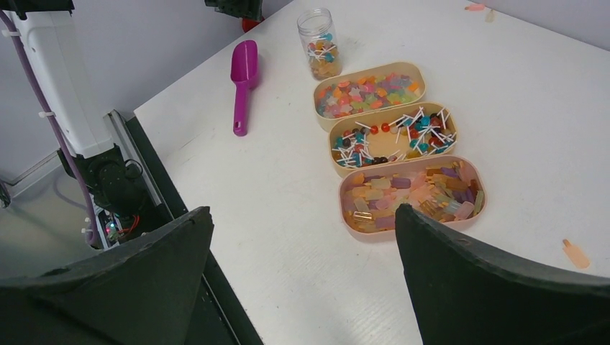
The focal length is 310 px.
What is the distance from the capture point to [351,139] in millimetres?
522

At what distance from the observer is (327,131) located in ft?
1.805

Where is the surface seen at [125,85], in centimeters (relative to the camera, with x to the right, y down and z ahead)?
(-43.2, -21.6, 73.8)

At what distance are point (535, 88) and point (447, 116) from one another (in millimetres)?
174

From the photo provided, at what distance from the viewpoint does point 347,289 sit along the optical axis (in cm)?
41.8

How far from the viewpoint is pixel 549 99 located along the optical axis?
1.591 feet

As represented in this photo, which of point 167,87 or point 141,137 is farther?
point 167,87

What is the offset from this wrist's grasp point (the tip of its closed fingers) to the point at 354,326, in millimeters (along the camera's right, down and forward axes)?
(64, 175, 243)

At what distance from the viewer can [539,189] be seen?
421mm

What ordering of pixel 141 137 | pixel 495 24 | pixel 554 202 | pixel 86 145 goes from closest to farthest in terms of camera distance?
1. pixel 554 202
2. pixel 86 145
3. pixel 495 24
4. pixel 141 137

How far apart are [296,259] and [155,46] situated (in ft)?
2.004

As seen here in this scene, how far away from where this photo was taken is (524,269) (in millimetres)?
74

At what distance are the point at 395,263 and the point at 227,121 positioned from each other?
1.396 feet

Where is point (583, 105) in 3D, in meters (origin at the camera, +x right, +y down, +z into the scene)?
(0.422, -0.106, 0.466)

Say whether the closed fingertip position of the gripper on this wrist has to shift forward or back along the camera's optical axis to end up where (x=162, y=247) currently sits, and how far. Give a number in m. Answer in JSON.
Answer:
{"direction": "back", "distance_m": 0.053}

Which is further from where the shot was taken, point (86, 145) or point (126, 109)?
point (126, 109)

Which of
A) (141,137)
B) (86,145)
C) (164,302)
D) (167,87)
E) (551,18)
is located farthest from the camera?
(167,87)

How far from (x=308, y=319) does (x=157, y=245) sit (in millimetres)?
362

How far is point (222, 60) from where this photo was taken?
29.41 inches

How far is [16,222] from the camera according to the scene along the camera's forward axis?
662 millimetres

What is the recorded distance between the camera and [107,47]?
66.8 centimetres

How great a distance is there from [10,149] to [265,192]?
0.600 metres

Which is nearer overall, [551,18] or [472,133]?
[472,133]

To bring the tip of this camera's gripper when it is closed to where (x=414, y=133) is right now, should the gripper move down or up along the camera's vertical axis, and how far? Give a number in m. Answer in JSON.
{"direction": "up", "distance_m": 0.085}

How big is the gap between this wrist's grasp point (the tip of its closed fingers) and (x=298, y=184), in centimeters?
37.1

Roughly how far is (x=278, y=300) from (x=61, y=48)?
44.4 cm

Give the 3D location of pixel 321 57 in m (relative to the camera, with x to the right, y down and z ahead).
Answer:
(0.031, -0.224, 0.587)
